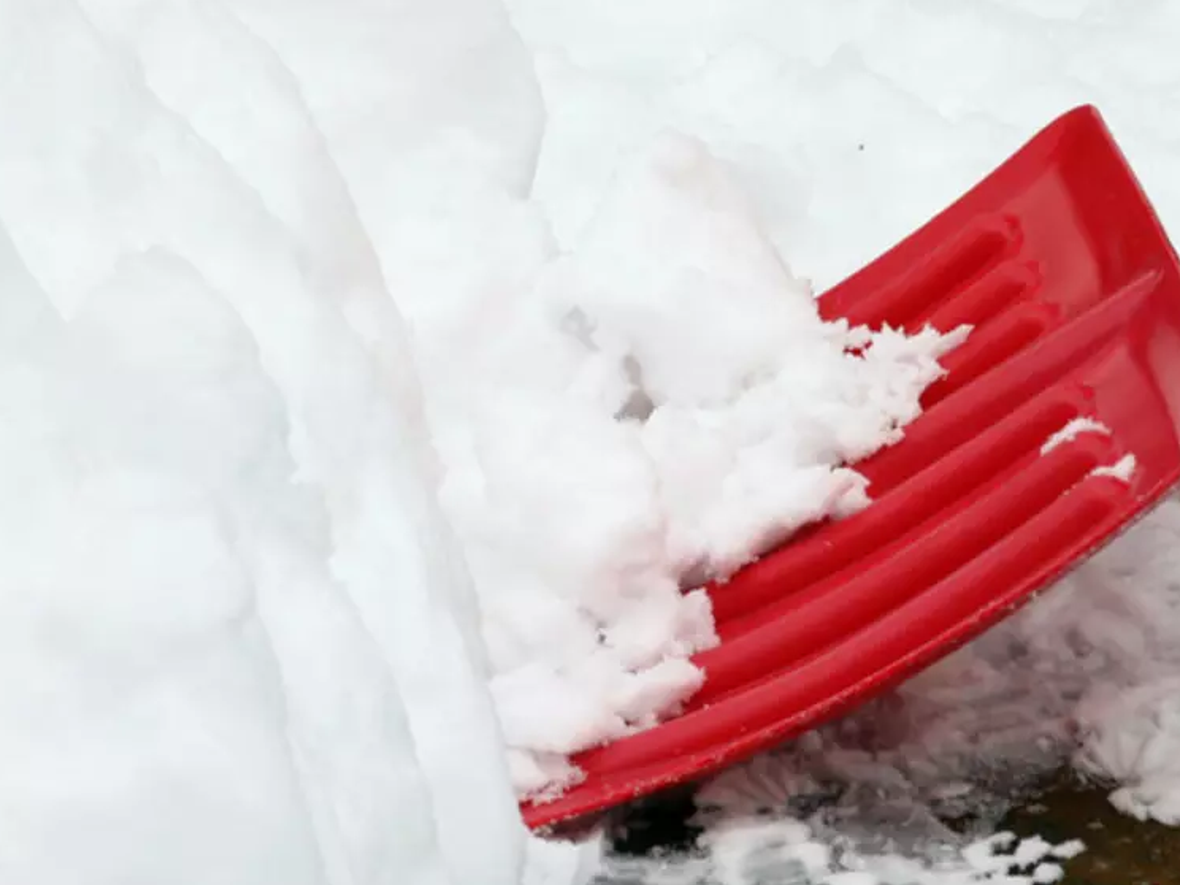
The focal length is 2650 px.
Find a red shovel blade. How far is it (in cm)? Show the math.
Pixel: (966, 455)
Opposite edges: (547, 823), (1157, 221)
Size in pixels = sqrt((1157 - 547)**2 + (823 - 221)**2) = 857 px
Actual size ~ 38.0 cm
Distance from the camera = focal length * actual size / size in pixels = 2650 * 38.0 / 857 = 117.5 cm
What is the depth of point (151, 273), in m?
0.949
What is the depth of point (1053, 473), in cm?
116.1
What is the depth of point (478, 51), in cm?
136.4
